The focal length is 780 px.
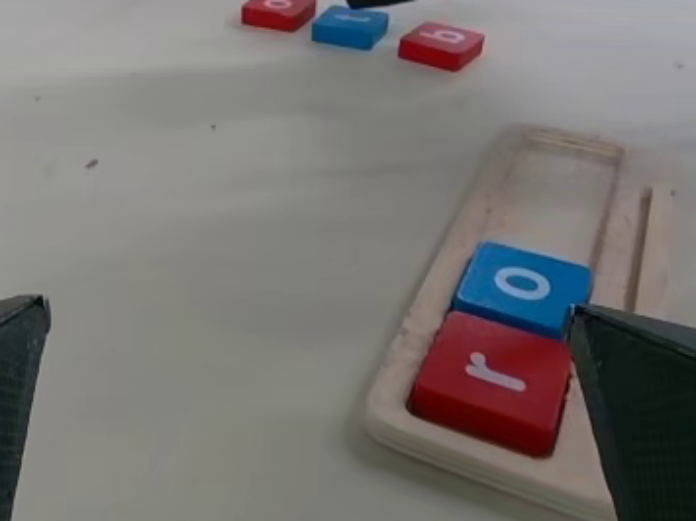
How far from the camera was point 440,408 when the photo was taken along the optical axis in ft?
0.56

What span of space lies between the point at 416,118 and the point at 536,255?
0.11 metres

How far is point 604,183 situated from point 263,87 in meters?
0.14

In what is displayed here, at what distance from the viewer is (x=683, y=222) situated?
10.22 inches

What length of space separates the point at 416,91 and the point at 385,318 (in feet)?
0.48

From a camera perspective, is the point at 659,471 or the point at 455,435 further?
the point at 455,435

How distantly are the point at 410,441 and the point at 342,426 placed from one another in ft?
0.06

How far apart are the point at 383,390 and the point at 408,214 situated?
0.09 meters

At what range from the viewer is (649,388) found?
86 millimetres

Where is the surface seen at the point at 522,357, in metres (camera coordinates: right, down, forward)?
(0.039, 0.022, 0.182)

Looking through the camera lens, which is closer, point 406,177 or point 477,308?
point 477,308

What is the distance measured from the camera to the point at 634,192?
0.26m

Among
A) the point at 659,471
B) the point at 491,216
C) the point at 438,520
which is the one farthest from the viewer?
the point at 491,216

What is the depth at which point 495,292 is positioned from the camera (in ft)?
0.66

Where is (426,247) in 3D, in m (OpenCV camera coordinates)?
(0.023, -0.004, 0.238)

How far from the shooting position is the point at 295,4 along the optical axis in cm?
38.8

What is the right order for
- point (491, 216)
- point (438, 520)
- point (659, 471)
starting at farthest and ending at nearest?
point (491, 216)
point (438, 520)
point (659, 471)

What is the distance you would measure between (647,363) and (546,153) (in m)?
0.20

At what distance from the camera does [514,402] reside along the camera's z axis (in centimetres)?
17.0

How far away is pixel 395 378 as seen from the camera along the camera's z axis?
179 mm

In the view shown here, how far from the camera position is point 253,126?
29.7 centimetres

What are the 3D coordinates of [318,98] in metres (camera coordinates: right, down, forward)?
(-0.013, -0.066, 0.321)

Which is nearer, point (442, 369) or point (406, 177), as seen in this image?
point (442, 369)
